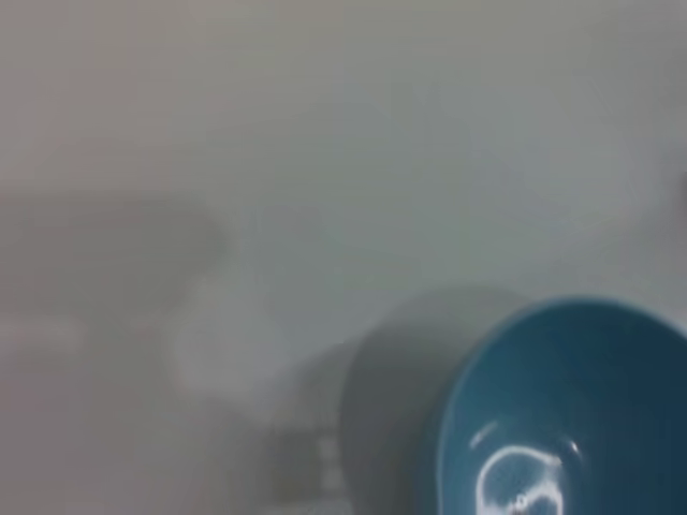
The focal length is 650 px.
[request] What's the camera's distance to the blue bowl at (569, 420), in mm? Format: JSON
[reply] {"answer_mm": 292}
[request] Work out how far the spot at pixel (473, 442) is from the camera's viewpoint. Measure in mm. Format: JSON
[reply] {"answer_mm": 284}
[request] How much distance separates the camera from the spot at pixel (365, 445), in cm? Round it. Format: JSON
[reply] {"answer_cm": 28}
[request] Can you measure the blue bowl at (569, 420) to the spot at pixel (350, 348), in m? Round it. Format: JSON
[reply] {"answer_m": 0.10}
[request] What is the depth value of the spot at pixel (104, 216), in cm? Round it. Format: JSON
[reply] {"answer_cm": 28}
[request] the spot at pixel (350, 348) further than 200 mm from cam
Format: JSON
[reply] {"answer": true}
